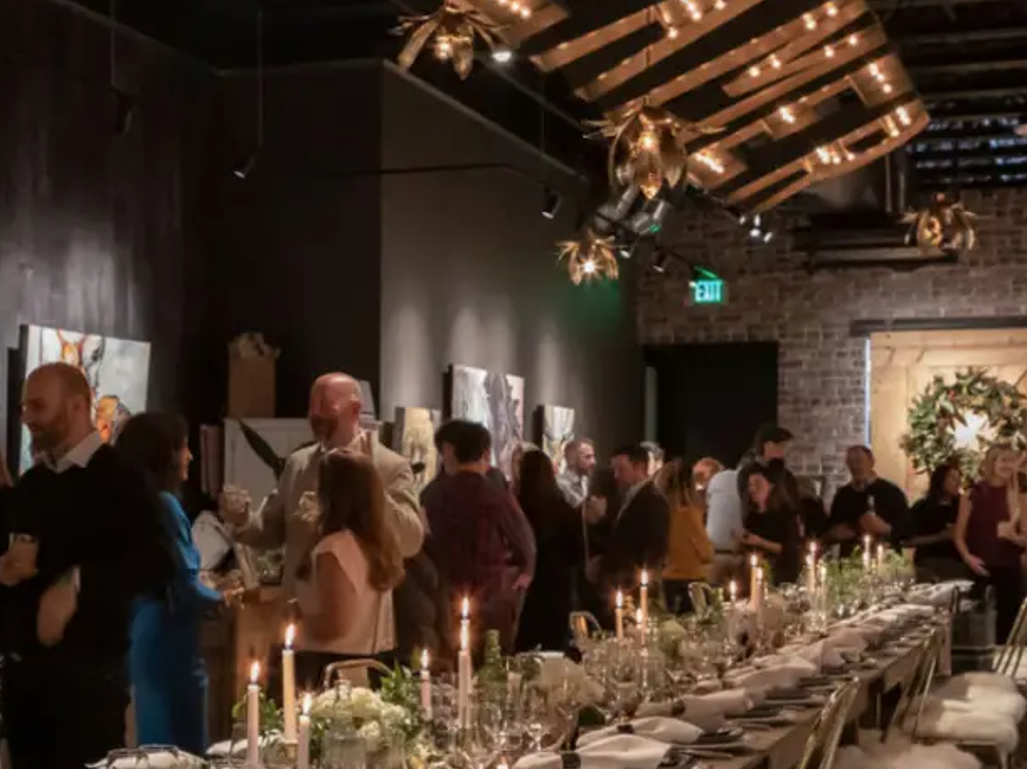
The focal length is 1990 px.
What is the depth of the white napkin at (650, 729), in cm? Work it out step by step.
Edge pixels: (583, 736), (700, 737)
True span ~ 27.1 cm
Span in pixels = sqrt((700 - 583)**2 + (737 - 736)**2) = 117 px
Distance from the camera = focal length * true span / span in pixels = 1990 * 27.1 / 117 = 460.9 cm
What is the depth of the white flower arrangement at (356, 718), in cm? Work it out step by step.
Edge pixels: (309, 719), (414, 714)
True span ~ 18.6 cm
Span in pixels = sqrt((414 - 309)**2 + (719 - 714)**2) = 105 px
Distance from the camera = focal length * true span / span in pixels = 1990 * 18.6 / 105 = 352.5 cm
